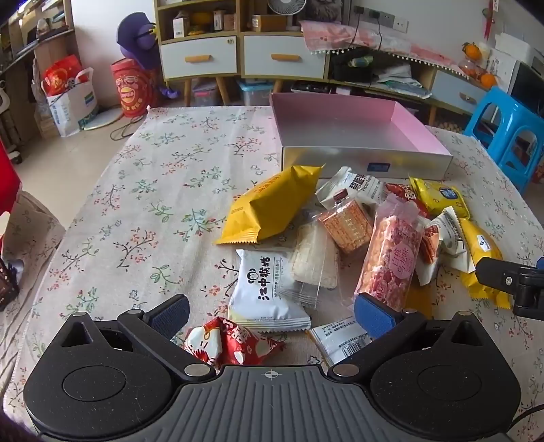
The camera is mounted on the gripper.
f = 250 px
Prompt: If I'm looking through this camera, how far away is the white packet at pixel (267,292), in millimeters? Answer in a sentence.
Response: From the lens, the white packet at pixel (267,292) is about 193 millimeters away.

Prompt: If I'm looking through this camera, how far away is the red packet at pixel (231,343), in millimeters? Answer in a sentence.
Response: From the lens, the red packet at pixel (231,343) is about 156 millimeters away.

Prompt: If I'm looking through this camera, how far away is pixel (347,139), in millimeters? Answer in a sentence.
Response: From the lens, pixel (347,139) is about 376 millimeters away.

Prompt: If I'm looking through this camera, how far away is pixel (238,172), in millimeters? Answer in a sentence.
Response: From the lens, pixel (238,172) is about 319 millimeters away.

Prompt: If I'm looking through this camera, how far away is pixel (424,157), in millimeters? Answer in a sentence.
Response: From the lens, pixel (424,157) is about 286 millimeters away.

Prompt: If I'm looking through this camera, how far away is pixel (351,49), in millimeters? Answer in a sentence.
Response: From the lens, pixel (351,49) is about 851 millimeters away.

